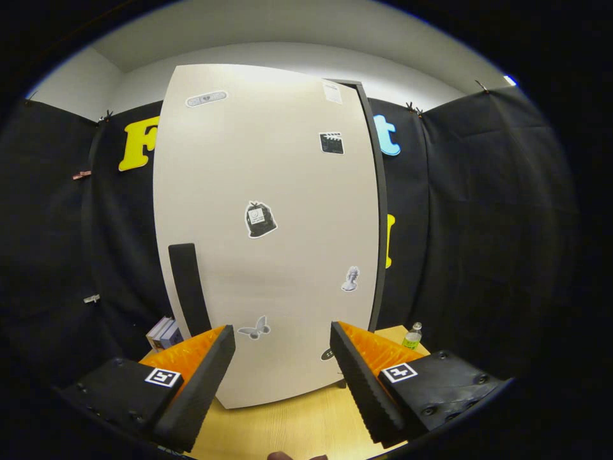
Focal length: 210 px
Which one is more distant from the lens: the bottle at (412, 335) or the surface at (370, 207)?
bottle at (412, 335)

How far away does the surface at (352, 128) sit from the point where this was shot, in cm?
33.4

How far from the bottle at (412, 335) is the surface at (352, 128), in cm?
72.6

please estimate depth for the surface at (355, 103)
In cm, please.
33.8

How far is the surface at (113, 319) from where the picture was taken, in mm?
589

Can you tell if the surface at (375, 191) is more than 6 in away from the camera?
yep

